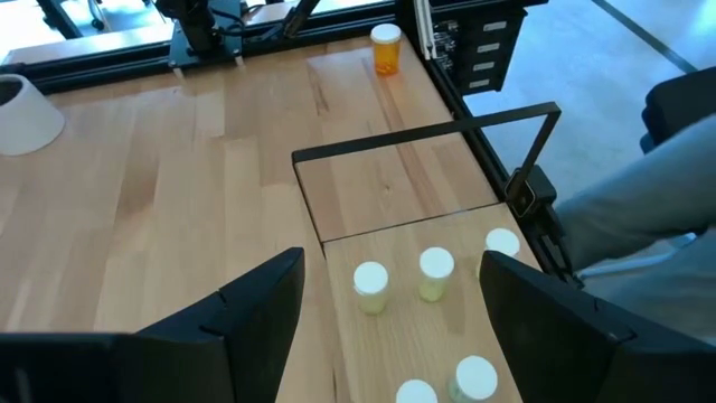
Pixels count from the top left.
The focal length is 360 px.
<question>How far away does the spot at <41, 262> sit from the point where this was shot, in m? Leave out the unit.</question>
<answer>0.431</answer>
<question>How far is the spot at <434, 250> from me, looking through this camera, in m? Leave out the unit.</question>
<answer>0.291</answer>
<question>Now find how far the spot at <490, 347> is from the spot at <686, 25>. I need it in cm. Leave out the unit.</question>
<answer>282.5</answer>
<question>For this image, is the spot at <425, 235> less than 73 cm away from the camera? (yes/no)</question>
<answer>Yes.</answer>
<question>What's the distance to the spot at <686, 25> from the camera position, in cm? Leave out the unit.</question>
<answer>212.3</answer>
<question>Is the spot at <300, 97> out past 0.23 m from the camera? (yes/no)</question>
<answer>Yes.</answer>
